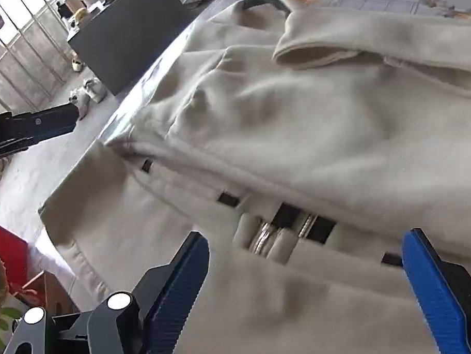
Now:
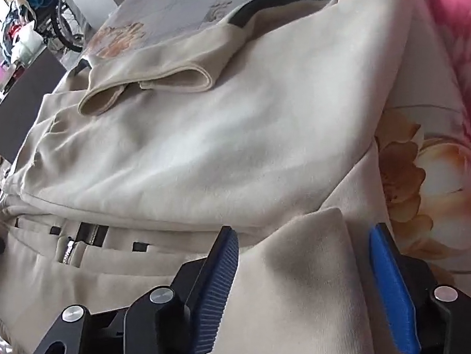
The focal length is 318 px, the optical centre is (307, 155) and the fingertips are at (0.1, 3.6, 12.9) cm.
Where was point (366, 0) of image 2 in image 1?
out of view
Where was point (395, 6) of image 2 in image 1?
out of view
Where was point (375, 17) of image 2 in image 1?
out of view
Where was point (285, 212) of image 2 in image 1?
out of view
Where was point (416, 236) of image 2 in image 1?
out of view
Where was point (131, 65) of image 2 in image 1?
[371, 32]
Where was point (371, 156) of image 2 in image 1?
out of view
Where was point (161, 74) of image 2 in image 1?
[430, 61]
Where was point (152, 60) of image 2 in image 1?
[400, 36]
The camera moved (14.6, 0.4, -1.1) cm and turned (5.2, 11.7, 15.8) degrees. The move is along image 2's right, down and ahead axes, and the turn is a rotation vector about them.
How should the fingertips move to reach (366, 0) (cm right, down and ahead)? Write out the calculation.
Match in image 1: out of view, so can't triangulate
Estimated depth ≈ 20.9 cm
Right of the camera ≈ 4.3 cm
Down from the camera ≈ -11.3 cm
Offset = (right, down, depth) − fingertips = (4.3, -11.3, 20.9) − (0.1, 3.6, 12.9) = (4.2, -14.9, 8.0) cm
If I closed now, would that point be between the fingertips? no
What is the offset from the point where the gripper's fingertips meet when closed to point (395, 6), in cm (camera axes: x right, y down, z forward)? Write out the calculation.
Match in image 1: out of view, so can't triangulate
Estimated depth ≈ 19.6 cm
Right of the camera ≈ 6.1 cm
Down from the camera ≈ -10.2 cm
Offset = (right, down, depth) − fingertips = (6.1, -10.2, 19.6) − (0.1, 3.6, 12.9) = (6.0, -13.8, 6.7) cm
If I closed now, would that point be between the fingertips? no
